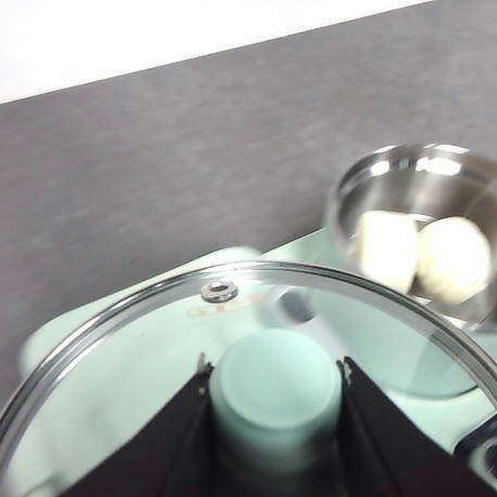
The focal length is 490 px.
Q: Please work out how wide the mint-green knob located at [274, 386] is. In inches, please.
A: 1.1in
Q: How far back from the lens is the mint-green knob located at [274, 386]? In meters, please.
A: 0.103m
